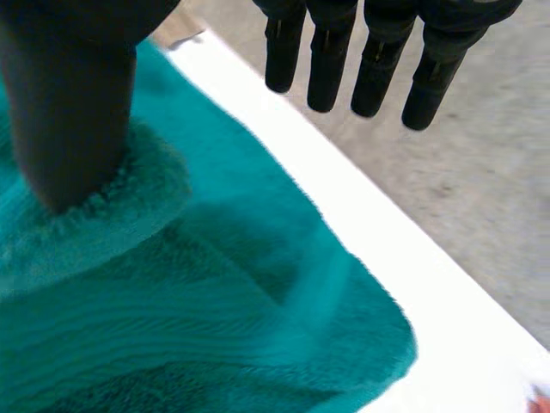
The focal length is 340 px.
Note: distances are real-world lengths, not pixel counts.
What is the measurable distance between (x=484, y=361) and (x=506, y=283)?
24.7 centimetres

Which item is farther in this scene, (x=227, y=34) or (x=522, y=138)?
(x=227, y=34)

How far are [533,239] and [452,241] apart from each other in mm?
110

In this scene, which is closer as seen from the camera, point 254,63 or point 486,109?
point 486,109

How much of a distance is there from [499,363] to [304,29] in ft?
2.025

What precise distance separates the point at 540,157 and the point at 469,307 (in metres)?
0.250

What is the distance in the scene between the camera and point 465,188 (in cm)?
54.8

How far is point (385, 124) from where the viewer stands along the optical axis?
0.601m

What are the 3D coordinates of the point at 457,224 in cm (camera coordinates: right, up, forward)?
(30.9, -3.4, 56.1)

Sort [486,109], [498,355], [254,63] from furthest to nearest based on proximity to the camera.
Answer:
[254,63]
[486,109]
[498,355]

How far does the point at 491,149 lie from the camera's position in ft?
1.710

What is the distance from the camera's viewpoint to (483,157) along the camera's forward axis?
0.528m

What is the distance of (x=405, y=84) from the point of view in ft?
1.889

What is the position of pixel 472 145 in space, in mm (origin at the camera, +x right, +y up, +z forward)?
(318, 92, 534)

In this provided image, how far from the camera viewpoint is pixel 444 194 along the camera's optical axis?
1.852 ft

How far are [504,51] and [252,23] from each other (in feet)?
1.550

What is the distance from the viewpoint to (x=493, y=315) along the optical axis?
47.1 cm

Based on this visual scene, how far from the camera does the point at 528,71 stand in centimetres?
48.4

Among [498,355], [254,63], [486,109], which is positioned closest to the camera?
[498,355]

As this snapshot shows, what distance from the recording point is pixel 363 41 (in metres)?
0.604

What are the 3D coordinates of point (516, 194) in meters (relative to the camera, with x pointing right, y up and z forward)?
(0.374, 0.013, 0.512)

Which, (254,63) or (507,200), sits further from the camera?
(254,63)

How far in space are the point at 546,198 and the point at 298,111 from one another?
43.4 centimetres
